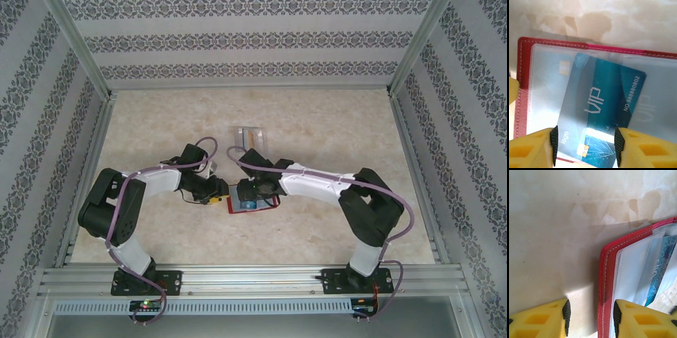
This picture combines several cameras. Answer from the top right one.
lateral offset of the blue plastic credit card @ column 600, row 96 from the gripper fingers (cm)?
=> 1.1 cm right, more or less.
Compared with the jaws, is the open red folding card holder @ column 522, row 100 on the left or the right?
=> Looks like left.
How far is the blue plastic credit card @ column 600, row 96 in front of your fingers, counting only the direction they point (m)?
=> About 0.029 m.
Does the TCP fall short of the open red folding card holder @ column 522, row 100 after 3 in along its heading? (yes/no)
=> No.
